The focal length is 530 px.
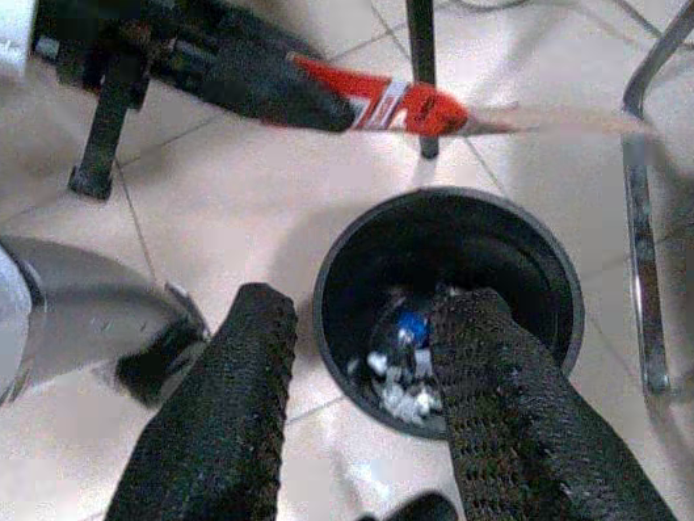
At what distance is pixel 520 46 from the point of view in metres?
0.825

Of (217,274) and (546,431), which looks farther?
(217,274)

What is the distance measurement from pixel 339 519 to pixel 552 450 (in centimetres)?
65.8

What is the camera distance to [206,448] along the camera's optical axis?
61 millimetres

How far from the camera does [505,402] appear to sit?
2.78 inches

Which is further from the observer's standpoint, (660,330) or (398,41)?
(398,41)

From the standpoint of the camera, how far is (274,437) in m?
0.071

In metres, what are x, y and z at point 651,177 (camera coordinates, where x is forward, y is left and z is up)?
(0.725, -0.408, 0.111)

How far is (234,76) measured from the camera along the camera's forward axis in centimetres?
16.7

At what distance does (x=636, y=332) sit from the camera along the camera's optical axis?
0.665m

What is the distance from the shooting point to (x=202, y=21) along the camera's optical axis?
0.156 meters

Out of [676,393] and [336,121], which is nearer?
[336,121]

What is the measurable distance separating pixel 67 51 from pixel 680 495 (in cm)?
72.0

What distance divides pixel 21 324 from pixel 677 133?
806 millimetres

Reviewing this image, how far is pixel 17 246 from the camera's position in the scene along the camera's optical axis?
256 millimetres

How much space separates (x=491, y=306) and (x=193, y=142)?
33.67 inches

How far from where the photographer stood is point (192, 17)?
0.509ft

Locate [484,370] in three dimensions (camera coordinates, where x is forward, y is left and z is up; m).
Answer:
(0.079, -0.020, -0.016)

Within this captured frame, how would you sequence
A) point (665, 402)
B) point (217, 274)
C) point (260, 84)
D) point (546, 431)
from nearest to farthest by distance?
point (546, 431), point (260, 84), point (665, 402), point (217, 274)

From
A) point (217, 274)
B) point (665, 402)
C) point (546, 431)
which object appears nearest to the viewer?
point (546, 431)

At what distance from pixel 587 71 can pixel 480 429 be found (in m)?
0.843

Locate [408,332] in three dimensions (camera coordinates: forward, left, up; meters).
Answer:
(0.671, -0.077, -0.090)

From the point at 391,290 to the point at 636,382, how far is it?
31.2 centimetres
